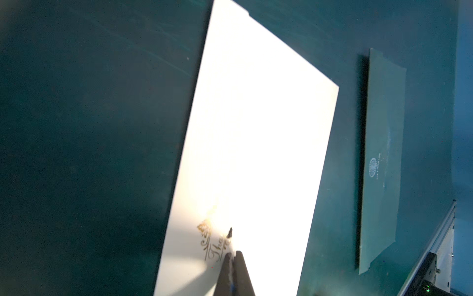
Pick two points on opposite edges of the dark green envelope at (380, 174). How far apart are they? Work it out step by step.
Actual size ≈ 21.6 cm
Edge pixels: (376, 257), (388, 59)
Size in pixels = sqrt((388 - 376)^2 + (257 - 59)^2) = 198 px
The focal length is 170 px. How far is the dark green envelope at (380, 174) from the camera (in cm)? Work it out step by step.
Distance from the camera = focal length * actual size / size in pixels = 170 * 21.6 / 198 = 18.5 cm
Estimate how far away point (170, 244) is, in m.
0.082
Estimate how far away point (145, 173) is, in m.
0.075
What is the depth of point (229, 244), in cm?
9.9
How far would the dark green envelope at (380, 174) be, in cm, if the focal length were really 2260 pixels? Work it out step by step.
Distance from the camera = focal length * actual size / size in pixels = 2260 * 21.6 / 198 = 246.5 cm
